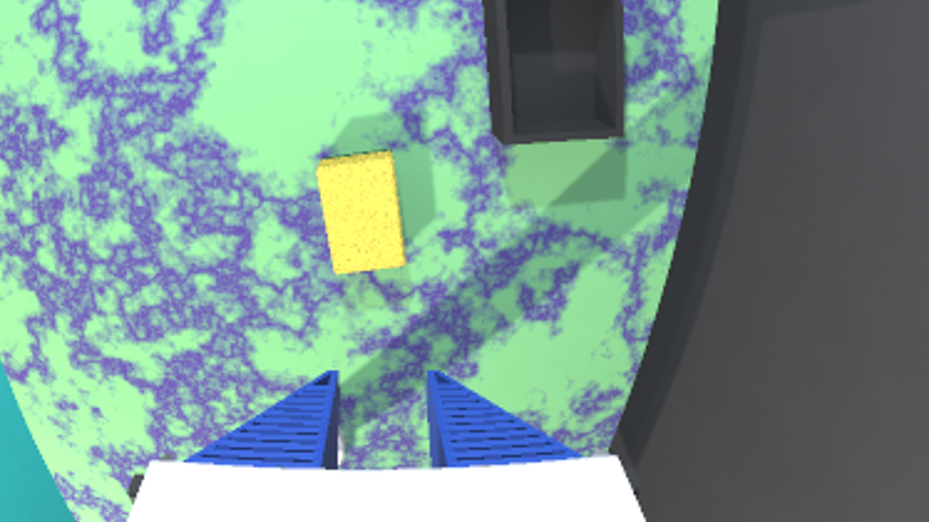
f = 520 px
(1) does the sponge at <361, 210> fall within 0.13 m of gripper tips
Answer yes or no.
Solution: No.
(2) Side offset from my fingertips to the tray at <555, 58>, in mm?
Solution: 135 mm right.
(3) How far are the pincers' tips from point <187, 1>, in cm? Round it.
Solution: About 35 cm.
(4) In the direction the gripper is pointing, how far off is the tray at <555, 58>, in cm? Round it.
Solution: About 30 cm.
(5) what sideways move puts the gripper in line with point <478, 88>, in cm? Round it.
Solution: 7 cm right.
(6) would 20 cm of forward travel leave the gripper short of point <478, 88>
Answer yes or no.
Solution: Yes.
